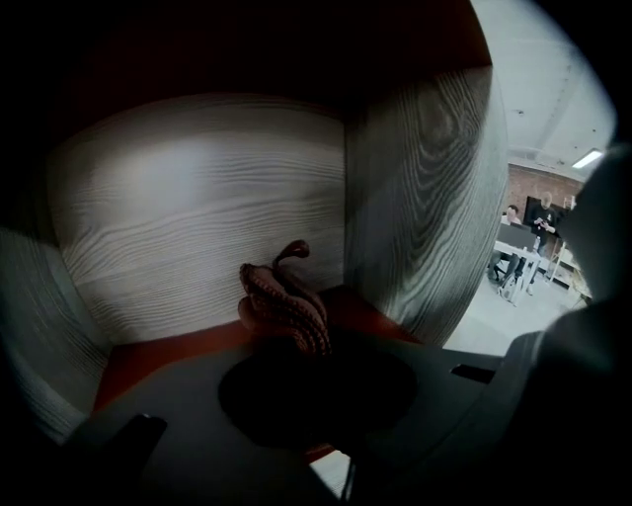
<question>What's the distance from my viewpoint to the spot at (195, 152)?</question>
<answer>7.6 cm</answer>
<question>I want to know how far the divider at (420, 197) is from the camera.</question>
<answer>8.9 cm</answer>
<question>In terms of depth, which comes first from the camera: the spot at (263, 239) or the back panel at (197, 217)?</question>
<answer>The back panel at (197, 217)</answer>
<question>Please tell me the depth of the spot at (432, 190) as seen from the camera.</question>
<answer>8.0 cm</answer>
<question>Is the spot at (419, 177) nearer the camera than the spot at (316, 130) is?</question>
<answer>Yes</answer>
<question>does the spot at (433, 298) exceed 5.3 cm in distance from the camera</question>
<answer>Yes</answer>
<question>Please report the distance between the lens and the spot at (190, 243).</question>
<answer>9.4 cm</answer>
